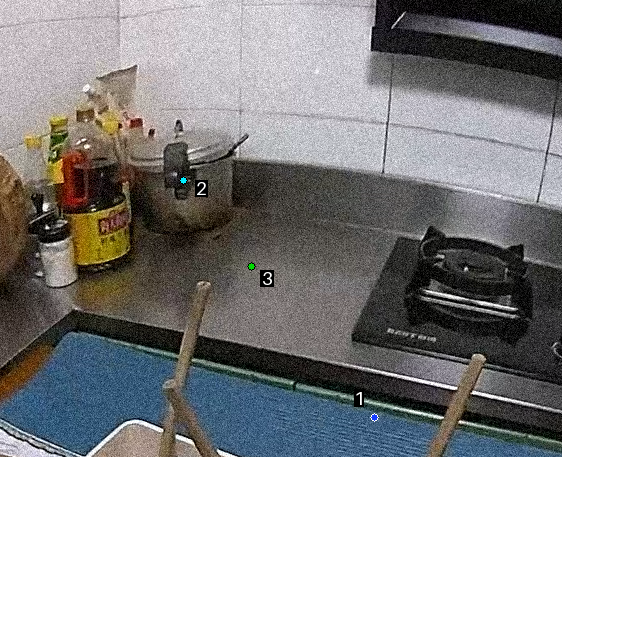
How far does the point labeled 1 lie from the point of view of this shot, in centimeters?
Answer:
49.7 cm.
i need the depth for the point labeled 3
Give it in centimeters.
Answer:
93.6 cm.
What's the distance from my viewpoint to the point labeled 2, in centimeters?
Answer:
94.1 cm.
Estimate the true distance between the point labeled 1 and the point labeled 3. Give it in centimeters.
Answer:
47.7 cm.
